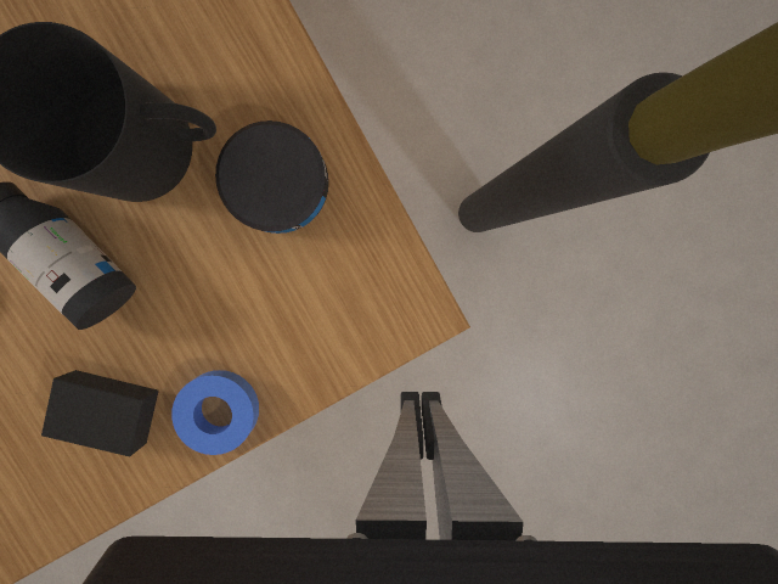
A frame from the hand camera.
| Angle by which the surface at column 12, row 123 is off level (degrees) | 90 |
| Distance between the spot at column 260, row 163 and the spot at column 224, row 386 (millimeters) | 182 |
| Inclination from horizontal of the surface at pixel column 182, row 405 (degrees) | 0 |
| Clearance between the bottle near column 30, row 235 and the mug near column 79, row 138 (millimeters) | 27 |
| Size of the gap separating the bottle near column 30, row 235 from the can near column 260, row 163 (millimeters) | 98 |
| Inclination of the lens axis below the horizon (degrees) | 86 |
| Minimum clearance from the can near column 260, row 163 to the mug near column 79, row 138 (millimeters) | 9 |
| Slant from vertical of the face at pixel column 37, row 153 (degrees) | 0 |
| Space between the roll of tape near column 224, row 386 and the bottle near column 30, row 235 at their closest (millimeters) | 87 |
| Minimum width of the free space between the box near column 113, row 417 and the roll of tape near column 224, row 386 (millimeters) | 21 |
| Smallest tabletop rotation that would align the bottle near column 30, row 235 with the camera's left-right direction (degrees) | 47 |
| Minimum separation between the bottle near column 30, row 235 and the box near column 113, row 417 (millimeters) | 44 |
